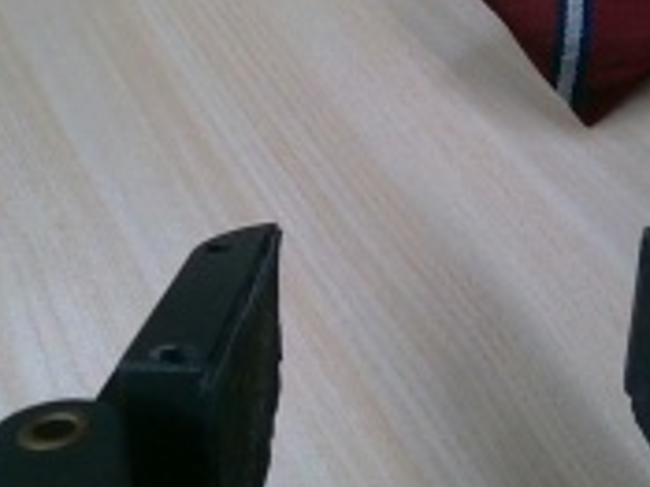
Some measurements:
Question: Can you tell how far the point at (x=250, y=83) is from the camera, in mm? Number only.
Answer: 199

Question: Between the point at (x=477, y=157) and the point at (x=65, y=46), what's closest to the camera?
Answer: point at (x=477, y=157)

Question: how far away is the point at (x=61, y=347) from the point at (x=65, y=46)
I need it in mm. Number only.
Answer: 84

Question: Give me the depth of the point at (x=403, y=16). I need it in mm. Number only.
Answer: 195

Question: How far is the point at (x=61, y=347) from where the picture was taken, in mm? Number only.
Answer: 184

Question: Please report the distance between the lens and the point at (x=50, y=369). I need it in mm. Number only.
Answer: 183

